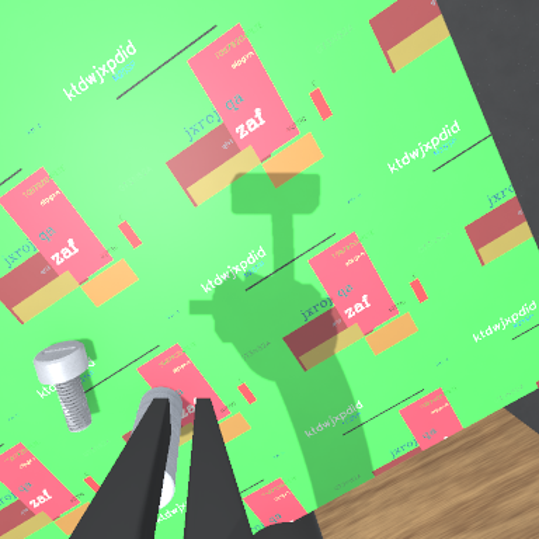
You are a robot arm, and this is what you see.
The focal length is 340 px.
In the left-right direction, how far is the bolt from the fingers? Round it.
11 centimeters left
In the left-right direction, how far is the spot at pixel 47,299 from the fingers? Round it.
13 centimeters left
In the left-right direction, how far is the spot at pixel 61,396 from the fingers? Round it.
12 centimeters left
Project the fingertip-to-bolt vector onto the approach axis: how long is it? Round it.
14 centimeters
